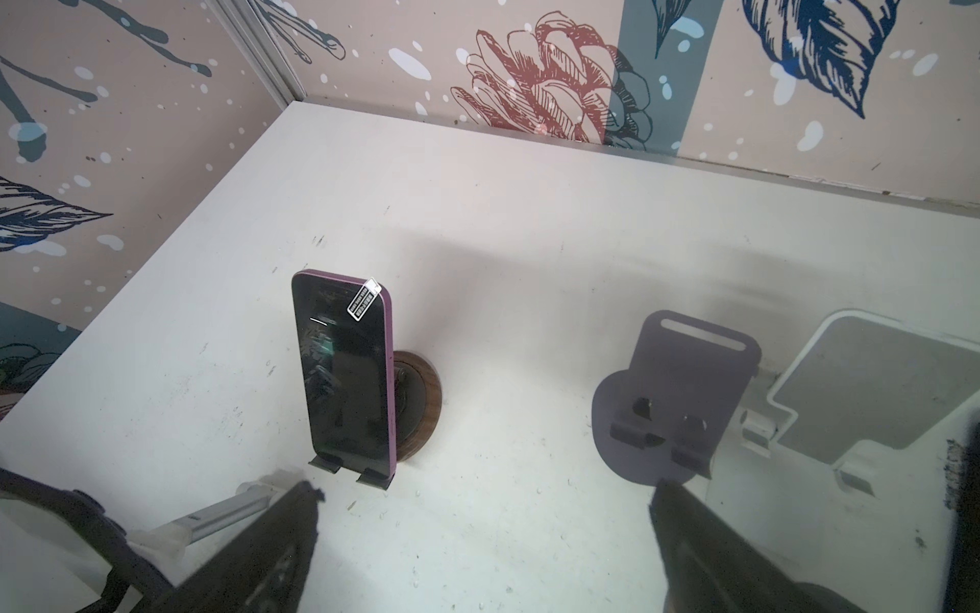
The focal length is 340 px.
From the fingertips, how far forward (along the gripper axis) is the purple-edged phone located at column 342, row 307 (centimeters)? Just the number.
13.1
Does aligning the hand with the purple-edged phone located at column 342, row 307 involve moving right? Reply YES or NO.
NO
